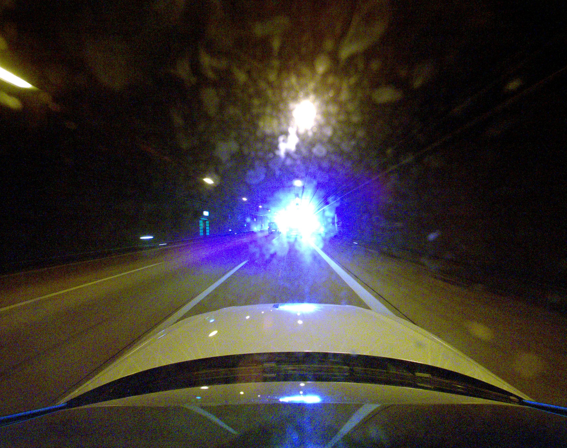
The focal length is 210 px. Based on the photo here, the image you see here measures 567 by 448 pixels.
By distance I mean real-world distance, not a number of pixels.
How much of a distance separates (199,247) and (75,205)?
680 cm

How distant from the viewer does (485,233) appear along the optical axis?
19.1 feet

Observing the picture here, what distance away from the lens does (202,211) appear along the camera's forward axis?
25296mm

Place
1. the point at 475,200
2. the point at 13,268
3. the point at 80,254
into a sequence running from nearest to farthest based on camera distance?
1. the point at 475,200
2. the point at 13,268
3. the point at 80,254

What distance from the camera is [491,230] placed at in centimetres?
561

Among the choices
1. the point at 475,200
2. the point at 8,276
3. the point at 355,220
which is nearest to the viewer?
the point at 475,200

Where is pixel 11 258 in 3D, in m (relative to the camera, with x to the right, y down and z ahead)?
(-10.56, 1.34, 8.13)

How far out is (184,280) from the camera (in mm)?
5935

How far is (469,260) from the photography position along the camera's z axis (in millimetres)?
6356

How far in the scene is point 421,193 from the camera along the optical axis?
8573mm

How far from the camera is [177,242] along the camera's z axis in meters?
19.0

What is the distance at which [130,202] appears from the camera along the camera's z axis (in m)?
14.4

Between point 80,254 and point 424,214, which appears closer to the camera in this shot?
point 424,214

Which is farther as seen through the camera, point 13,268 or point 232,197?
point 232,197

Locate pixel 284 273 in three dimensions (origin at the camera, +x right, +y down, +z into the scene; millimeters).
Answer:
(-86, 1597, 6820)

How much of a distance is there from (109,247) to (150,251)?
6.93ft

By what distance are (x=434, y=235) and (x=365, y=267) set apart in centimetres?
295

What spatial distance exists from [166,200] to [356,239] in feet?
54.3

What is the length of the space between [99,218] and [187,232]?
392 inches

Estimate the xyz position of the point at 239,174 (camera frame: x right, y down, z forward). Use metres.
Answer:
(-3.32, -3.25, 14.64)

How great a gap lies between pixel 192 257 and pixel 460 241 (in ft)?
35.3

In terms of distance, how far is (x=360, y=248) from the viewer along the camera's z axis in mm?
13072

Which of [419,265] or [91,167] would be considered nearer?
[419,265]
